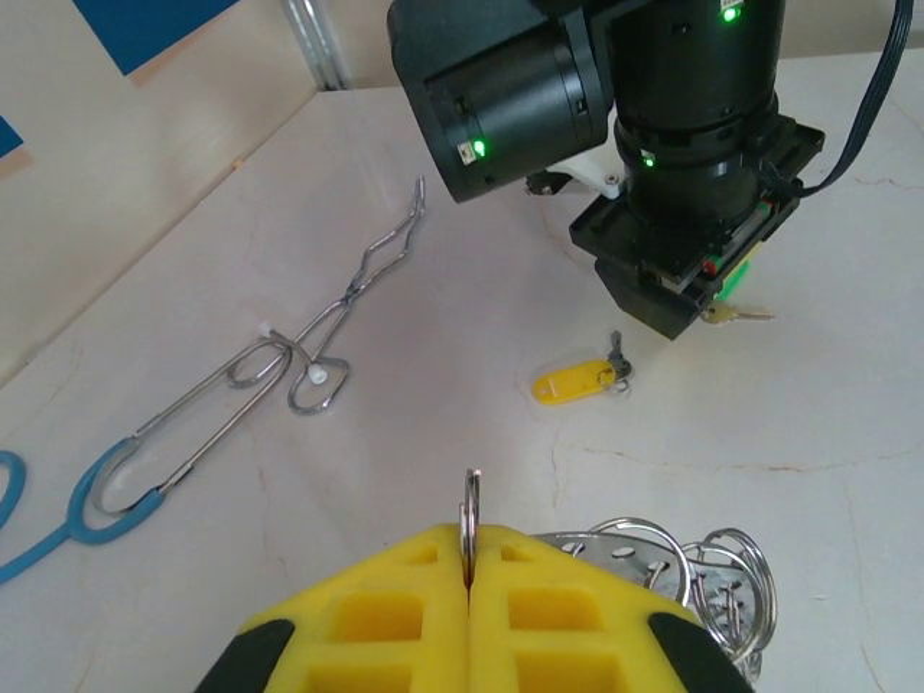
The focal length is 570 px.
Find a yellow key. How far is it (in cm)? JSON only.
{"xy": [572, 383], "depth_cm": 32.9}
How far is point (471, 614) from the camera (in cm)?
6.6
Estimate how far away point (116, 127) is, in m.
0.575
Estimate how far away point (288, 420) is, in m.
0.369
